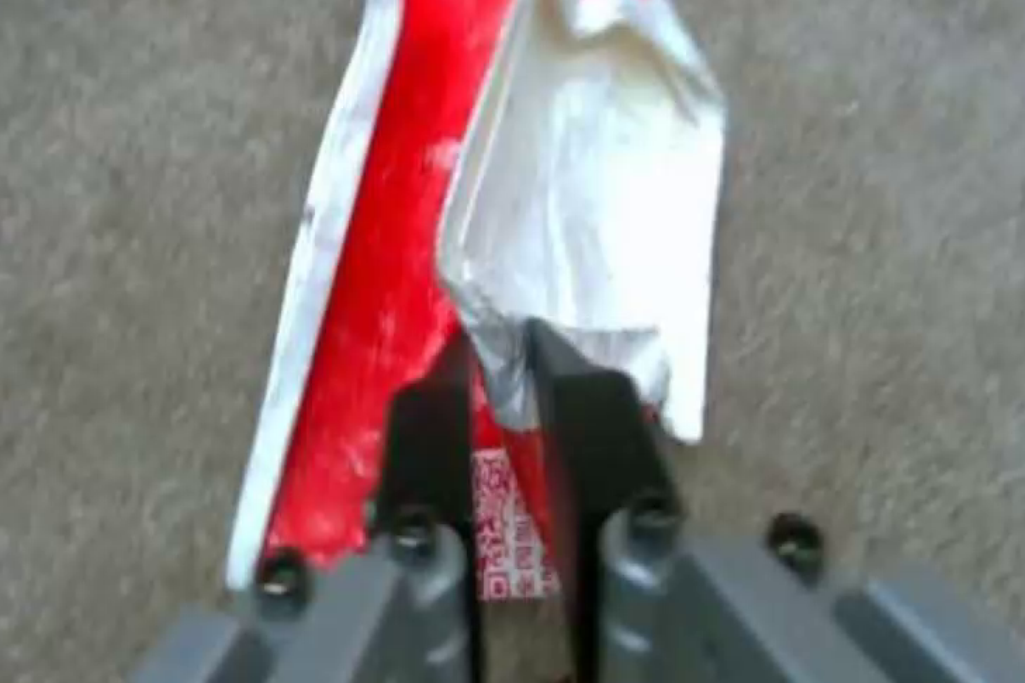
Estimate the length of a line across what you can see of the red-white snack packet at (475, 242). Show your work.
Actual size ~ 9.8 cm
Edge pixels: (306, 205), (708, 293)
Size in pixels = sqrt((708 - 306)**2 + (293 - 205)**2) = 412 px
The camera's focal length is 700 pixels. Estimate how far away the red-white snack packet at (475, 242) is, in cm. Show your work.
Depth = focal length * actual size / size in pixels = 700 * 9.8 / 412 = 16.7 cm
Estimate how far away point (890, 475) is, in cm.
16.8
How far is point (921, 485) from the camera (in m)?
0.167
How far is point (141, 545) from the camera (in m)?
0.146
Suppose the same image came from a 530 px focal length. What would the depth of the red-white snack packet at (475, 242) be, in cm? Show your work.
Depth = focal length * actual size / size in pixels = 530 * 9.8 / 412 = 12.6 cm
